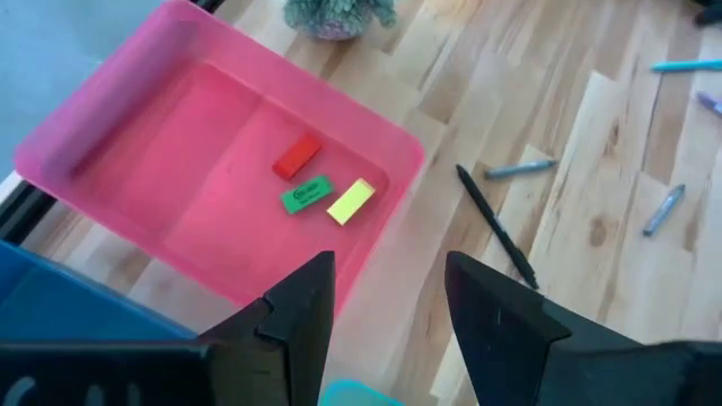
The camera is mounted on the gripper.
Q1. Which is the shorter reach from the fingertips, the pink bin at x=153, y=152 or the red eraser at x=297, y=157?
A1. red eraser

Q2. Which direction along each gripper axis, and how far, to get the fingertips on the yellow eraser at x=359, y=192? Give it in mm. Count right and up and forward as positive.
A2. -15, -52, 238

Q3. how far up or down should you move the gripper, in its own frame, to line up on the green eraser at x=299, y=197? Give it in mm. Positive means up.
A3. -53

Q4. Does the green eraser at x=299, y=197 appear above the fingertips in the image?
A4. yes

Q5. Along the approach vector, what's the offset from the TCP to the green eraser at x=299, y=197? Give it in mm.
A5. 225

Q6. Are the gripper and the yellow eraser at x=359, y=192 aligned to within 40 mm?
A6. no

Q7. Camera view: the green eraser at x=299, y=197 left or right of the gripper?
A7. left

